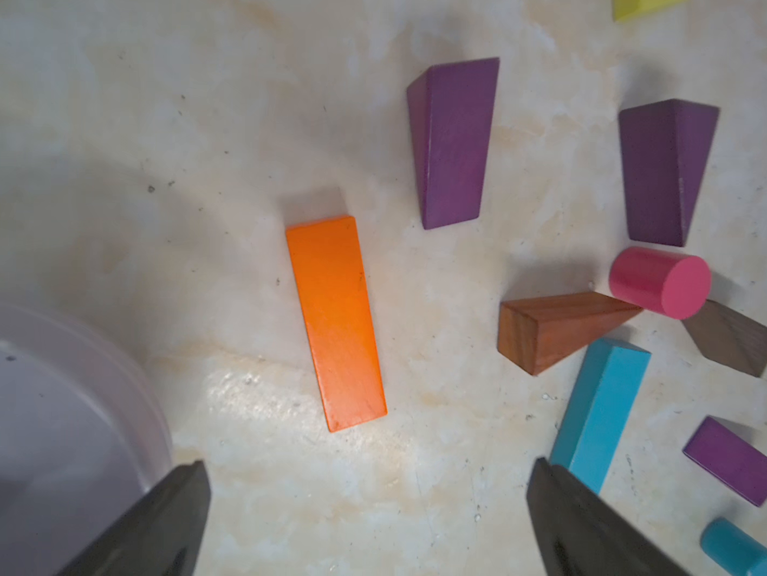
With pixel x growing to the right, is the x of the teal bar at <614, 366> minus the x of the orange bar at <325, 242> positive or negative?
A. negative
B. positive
B
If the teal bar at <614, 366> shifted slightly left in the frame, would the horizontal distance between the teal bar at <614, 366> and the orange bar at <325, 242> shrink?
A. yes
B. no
A
